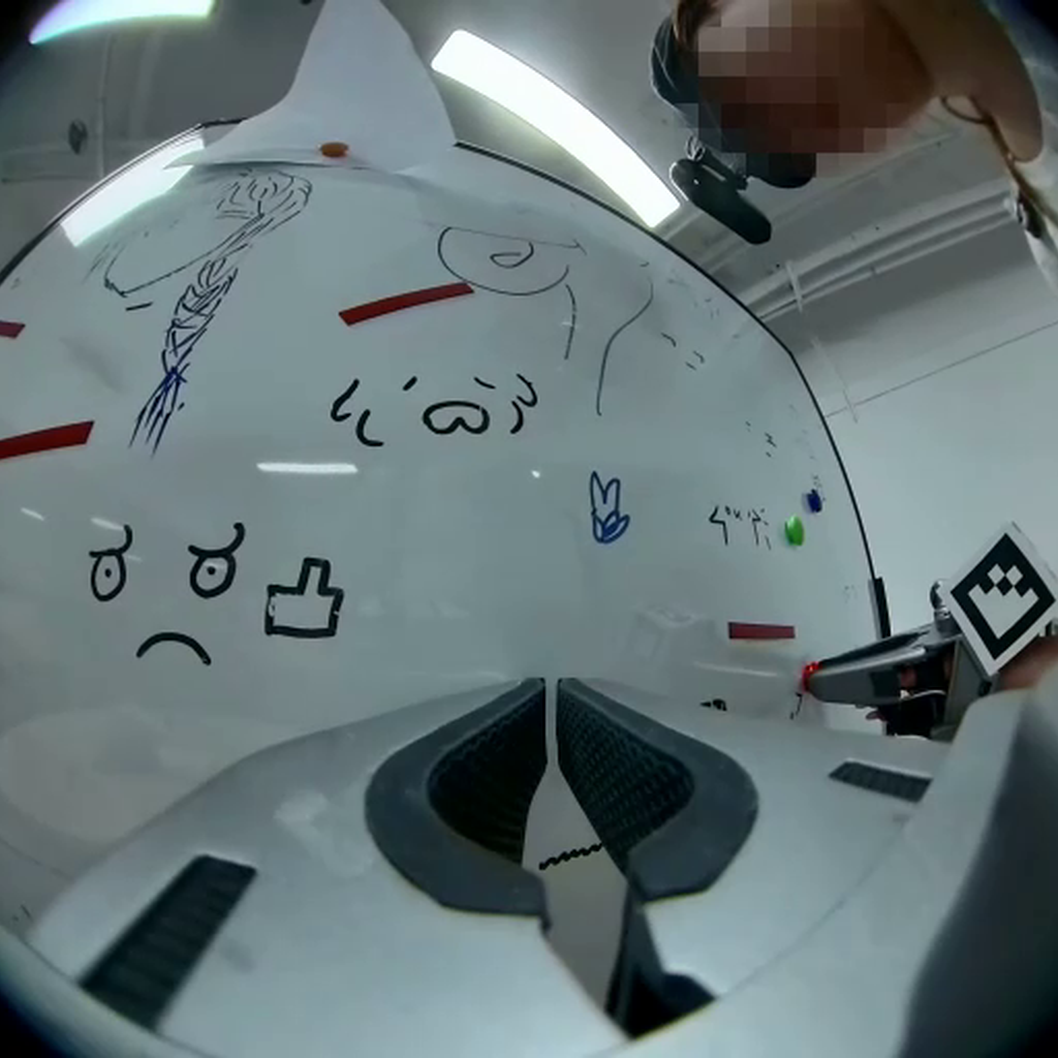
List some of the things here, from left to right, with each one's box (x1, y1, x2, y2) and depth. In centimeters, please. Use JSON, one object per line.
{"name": "red magnetic strip", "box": [339, 283, 473, 326], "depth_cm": 12.4}
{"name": "red magnetic strip", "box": [727, 622, 796, 641], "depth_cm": 17.6}

